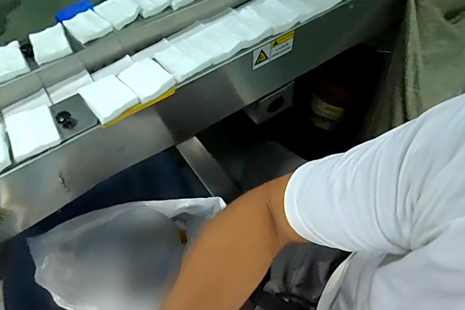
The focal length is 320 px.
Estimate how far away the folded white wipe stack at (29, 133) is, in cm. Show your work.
Opposite edges: (9, 142), (55, 124)
Real size ≈ 7.9 cm
Size in pixels = √((55 − 9)² + (142 − 124)²) = 49 px
Distance = focal length × real size ÷ size in pixels = 320 × 7.9 ÷ 49 = 51.6 cm
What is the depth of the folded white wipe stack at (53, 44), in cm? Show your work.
Opposite edges: (33, 57), (69, 43)
Real size ≈ 7.8 cm
Size in pixels = √((69 − 33)² + (57 − 43)²) = 39 px
Distance = focal length × real size ÷ size in pixels = 320 × 7.8 ÷ 39 = 64.0 cm
